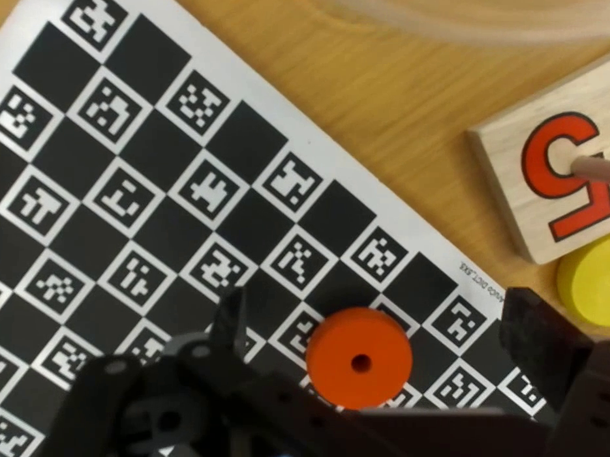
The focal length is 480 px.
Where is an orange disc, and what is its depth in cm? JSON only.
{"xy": [359, 359], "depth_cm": 17.2}
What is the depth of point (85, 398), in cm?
9.6
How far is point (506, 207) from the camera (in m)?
0.164
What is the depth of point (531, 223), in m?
0.162
